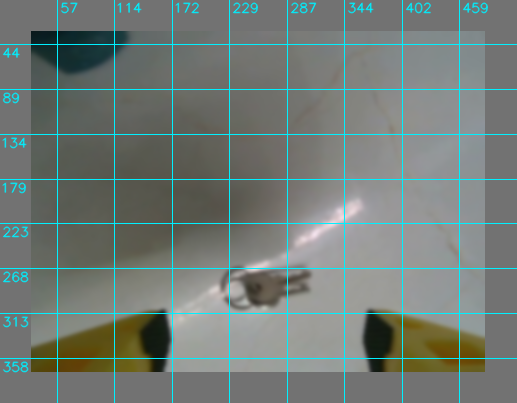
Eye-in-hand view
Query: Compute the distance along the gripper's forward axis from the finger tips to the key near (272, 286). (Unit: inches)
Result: ~1.5 in
